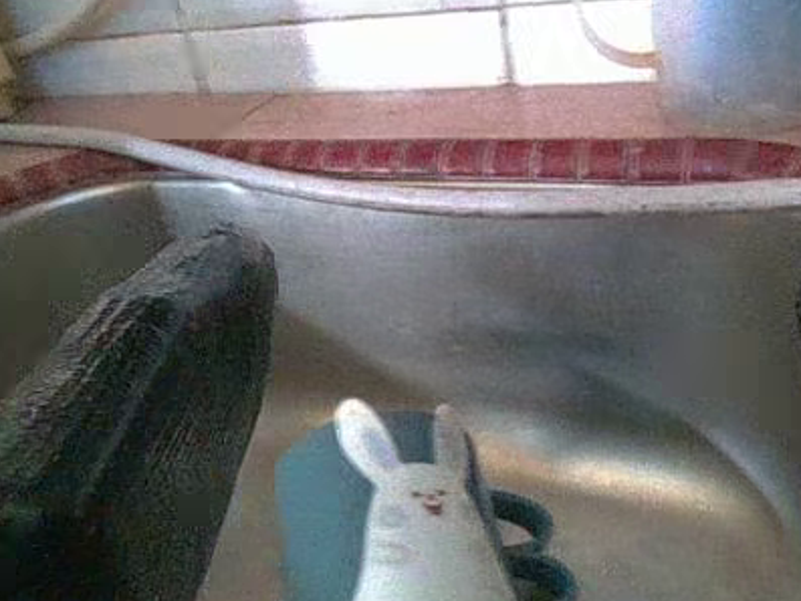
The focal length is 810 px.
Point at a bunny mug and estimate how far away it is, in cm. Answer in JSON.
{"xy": [392, 583], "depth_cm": 24.7}
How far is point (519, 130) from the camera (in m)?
0.335
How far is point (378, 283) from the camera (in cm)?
35.4
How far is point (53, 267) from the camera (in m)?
0.388
